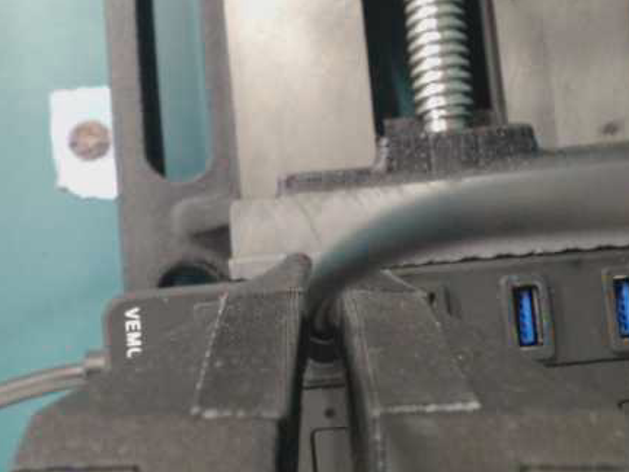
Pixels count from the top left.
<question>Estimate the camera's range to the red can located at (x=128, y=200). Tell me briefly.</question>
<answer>I can't tell, because I don't see any red can.</answer>
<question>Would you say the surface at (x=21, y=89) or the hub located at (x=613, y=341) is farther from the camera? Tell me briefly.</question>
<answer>Farther: the surface at (x=21, y=89)</answer>
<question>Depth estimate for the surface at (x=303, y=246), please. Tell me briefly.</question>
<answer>About 19.3 cm from the camera.</answer>
